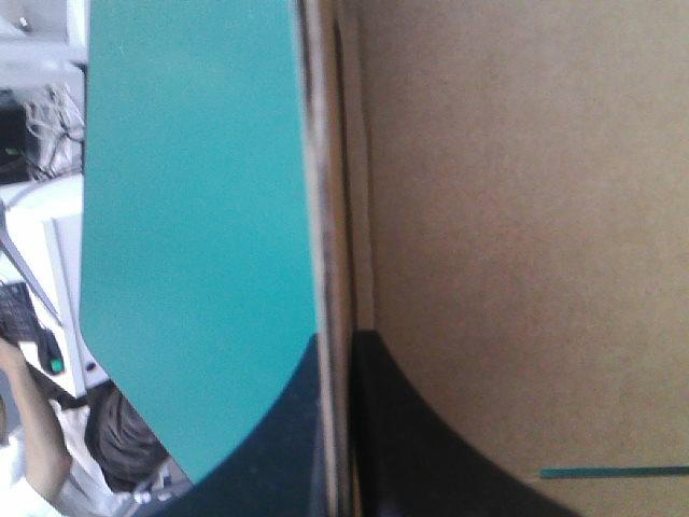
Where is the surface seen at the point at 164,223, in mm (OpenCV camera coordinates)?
(-130, -6, 394)

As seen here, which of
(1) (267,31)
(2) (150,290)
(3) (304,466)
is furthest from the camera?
(2) (150,290)

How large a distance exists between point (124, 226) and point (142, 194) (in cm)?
4.5

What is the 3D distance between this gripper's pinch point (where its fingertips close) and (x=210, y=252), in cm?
26.2

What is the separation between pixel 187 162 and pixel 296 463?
0.31 m

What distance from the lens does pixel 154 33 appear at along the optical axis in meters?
0.35

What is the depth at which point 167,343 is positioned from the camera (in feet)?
1.41

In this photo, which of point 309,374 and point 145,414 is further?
point 145,414

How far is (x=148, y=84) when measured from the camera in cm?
36.7

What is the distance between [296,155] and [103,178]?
0.22m

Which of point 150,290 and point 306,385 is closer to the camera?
point 306,385

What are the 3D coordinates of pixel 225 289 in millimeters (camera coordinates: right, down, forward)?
(-78, 39, 365)

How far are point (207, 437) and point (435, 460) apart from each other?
0.40m

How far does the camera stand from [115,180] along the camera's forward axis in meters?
0.42

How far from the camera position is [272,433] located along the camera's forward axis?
78 millimetres

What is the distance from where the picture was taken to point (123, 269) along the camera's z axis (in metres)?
0.45

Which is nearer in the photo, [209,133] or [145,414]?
[209,133]

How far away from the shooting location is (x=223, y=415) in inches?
15.77

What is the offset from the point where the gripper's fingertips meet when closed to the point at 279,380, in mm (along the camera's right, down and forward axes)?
(-41, 66, 229)

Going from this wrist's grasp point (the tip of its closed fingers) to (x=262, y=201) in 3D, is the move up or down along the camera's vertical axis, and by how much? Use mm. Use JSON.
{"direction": "up", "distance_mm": 50}

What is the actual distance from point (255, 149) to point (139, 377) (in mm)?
269

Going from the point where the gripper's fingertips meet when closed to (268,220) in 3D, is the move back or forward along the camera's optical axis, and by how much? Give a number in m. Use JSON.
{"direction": "forward", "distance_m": 0.201}

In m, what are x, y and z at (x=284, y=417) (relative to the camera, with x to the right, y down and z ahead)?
(-0.009, 0.029, 0.082)

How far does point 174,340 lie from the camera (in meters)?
0.42

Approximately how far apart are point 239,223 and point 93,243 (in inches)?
8.02

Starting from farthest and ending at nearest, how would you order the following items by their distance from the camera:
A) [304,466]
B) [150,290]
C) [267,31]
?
[150,290], [267,31], [304,466]

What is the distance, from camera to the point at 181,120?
0.35m
